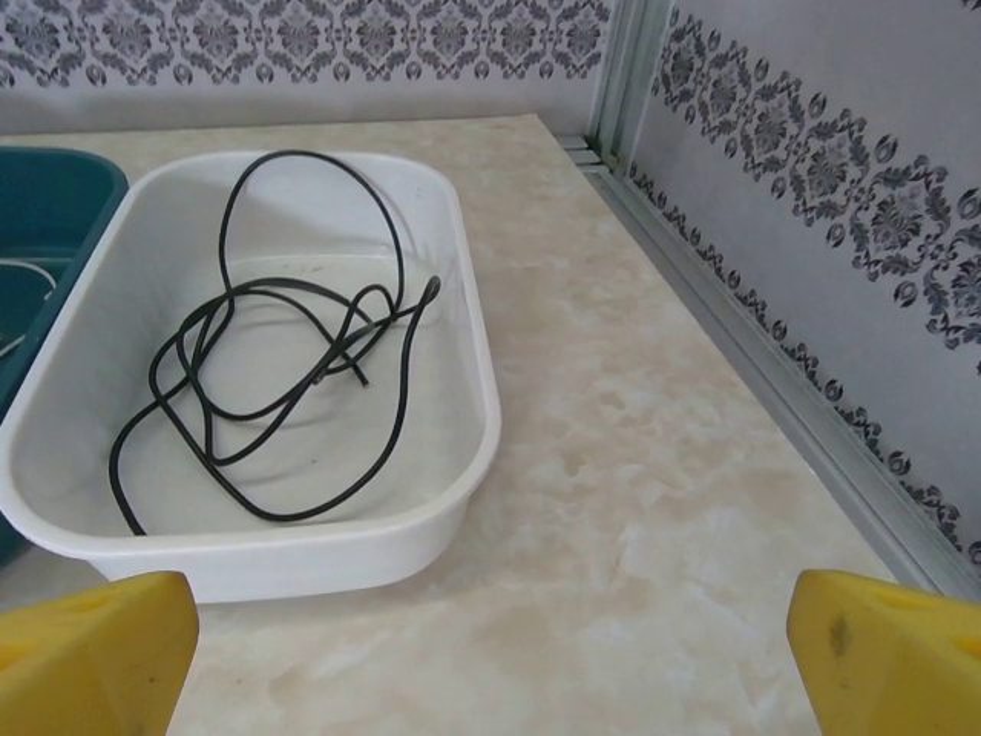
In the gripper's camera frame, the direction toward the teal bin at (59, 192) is up.
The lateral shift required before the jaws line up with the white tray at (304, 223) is 11 cm to the left.
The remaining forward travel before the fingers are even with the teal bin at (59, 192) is 27 cm.
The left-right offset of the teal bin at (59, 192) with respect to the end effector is 23 cm to the left.
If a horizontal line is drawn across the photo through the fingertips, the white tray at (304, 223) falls above it.
